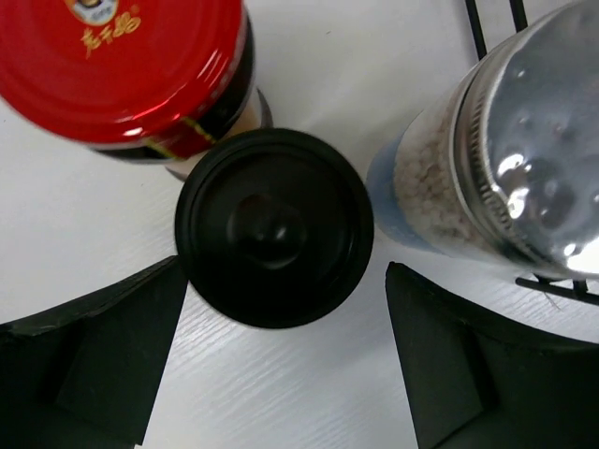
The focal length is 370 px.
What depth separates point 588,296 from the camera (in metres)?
0.167

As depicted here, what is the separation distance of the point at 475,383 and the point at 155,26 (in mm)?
105

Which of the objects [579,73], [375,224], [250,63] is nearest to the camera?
[579,73]

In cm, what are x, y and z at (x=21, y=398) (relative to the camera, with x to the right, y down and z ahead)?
(-4.9, 3.0, 6.4)

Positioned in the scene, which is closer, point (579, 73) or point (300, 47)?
point (579, 73)

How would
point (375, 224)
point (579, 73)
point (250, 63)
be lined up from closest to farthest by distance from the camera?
point (579, 73)
point (250, 63)
point (375, 224)

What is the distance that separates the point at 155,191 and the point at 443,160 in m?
0.176

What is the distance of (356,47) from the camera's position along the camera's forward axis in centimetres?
21.8

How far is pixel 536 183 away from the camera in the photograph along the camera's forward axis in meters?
0.072

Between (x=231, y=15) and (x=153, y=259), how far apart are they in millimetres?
166

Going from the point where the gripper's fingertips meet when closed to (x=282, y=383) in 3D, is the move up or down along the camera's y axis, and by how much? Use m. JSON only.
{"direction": "down", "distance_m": 0.076}

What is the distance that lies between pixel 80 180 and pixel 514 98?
0.744 feet

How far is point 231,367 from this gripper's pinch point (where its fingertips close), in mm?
102

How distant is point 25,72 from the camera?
0.276ft

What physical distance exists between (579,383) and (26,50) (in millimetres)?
123

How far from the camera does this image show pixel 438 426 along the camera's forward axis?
0.309ft

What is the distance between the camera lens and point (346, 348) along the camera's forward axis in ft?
0.719

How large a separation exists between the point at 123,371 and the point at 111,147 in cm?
6.0

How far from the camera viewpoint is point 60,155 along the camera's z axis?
21.8 centimetres

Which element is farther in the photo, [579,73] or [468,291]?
[468,291]

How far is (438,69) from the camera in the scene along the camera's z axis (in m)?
0.218

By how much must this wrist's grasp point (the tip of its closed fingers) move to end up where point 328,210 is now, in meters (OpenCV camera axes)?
(0.015, -0.022, -0.038)

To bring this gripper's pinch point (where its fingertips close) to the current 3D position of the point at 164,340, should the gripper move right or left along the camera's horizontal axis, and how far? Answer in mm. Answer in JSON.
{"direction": "left", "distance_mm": 42}

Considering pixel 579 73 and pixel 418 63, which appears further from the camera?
pixel 418 63

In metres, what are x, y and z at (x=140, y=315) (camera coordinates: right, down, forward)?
(-0.048, 0.026, 0.110)

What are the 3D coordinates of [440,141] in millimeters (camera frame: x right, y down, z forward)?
(36, -22, 94)

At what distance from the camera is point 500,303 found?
0.220m
